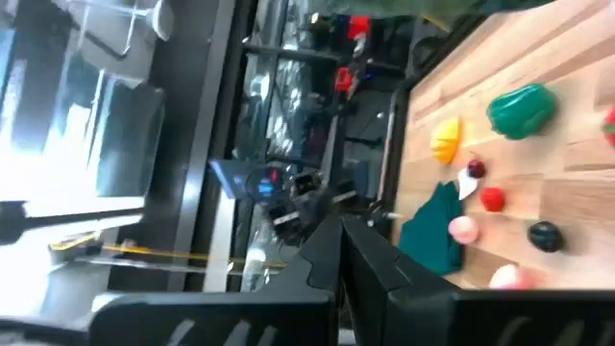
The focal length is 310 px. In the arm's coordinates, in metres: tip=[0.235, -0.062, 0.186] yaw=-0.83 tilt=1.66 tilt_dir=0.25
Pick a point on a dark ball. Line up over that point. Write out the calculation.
Dark ball: pixel (545, 236)
Spot straight below the gripper: right of the image
Offset right in the image ~ 0.020 m, ignoring height (the point only appears left of the landing spot because of the viewpoint)
Offset up in the image ~ 0.148 m
Image right, in the arm's axes = (cos(yaw), sin(yaw)) = (cos(-0.83), sin(-0.83)) = (0.675, -0.738)
Image up, in the arm's axes = (-sin(yaw), cos(yaw)) = (0.738, 0.675)
Move = offset right * image right + offset up * image up = 0.020 * (0.675, -0.738) + 0.148 * (0.738, 0.675) = (0.123, 0.085) m
Target = tip + move = (0.235, -0.062) + (0.123, 0.085) = (0.358, 0.023) m
Distance to move = sqrt(0.123**2 + 0.085**2) = 0.150 m
Lined up before the move (within 0.02 m)? 0.150 >= 0.02, so no
